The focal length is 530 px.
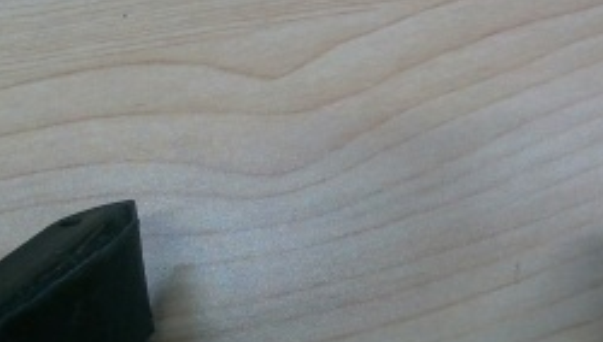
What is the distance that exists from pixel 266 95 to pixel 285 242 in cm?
3.5

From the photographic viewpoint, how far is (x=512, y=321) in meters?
0.097

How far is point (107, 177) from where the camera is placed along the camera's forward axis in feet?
0.381

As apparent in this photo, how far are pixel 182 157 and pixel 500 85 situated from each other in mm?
73

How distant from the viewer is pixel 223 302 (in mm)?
103

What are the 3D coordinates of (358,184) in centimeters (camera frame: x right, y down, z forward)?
(1.2, 0.3, 10.9)

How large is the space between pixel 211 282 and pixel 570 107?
0.087 m

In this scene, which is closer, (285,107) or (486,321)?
(486,321)

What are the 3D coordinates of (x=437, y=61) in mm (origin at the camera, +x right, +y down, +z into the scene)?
(32, -25, 121)

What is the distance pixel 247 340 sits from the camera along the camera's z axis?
3.92 inches

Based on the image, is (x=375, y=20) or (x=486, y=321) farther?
(x=375, y=20)

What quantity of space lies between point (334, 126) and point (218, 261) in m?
0.038

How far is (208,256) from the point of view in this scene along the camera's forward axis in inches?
4.23

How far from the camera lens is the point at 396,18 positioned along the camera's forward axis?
128 mm

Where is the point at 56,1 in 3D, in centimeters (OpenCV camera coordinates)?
(-6.1, -4.2, 14.1)

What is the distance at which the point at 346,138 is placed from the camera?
0.375 feet

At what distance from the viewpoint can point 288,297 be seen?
10.3cm

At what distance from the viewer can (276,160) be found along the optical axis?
0.114 metres

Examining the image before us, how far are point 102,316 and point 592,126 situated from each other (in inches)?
4.06

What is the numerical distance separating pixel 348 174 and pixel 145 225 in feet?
0.142
